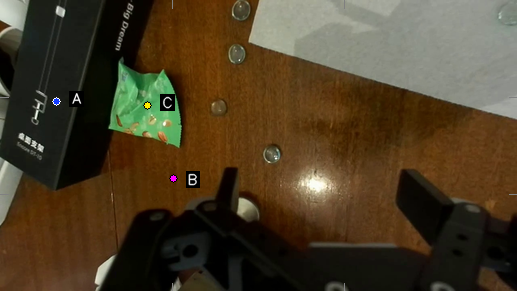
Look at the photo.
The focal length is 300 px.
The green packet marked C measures 0.077 m across.
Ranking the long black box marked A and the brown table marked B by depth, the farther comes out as the brown table.
